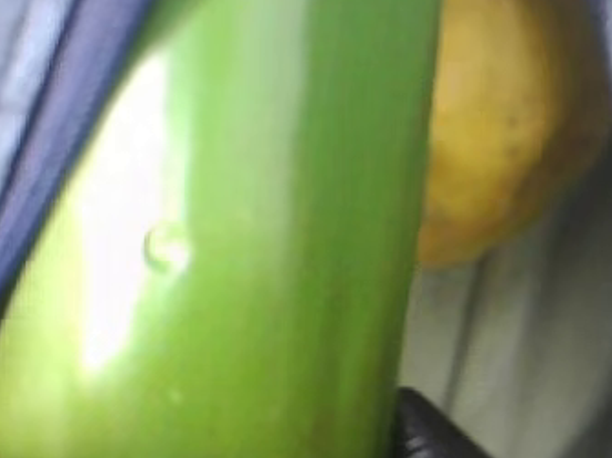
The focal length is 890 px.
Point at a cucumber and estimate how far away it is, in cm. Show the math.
Location: (187, 391)
Endpoints: (25, 265), (402, 311)
Apparent size = sqrt((402 - 25)^2 + (311 - 265)^2) = 380 px
Real size: about 3.9 cm
Distance from the camera = focal length * real size / apparent size = 890 * 3.9 / 380 = 9.1 cm
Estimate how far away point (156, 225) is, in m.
0.080
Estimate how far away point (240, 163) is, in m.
0.079
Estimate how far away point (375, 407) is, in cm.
9.5
